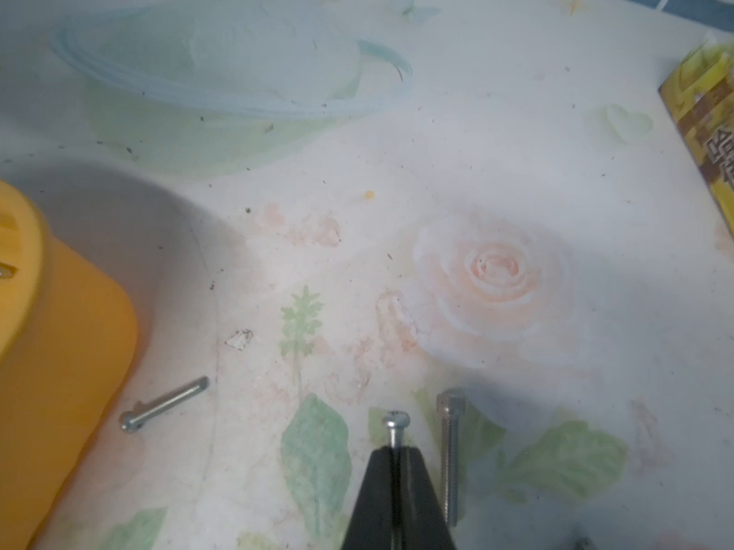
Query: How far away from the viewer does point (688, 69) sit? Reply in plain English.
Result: Approximately 0.207 metres.
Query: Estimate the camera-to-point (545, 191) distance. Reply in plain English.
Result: Maybe 0.195 metres.
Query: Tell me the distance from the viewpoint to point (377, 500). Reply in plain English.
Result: That's 0.070 metres.
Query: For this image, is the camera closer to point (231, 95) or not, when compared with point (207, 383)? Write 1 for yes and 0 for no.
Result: 0
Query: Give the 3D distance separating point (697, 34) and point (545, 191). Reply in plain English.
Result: Looks like 0.243 metres.
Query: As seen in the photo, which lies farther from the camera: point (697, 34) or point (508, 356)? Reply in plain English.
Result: point (697, 34)
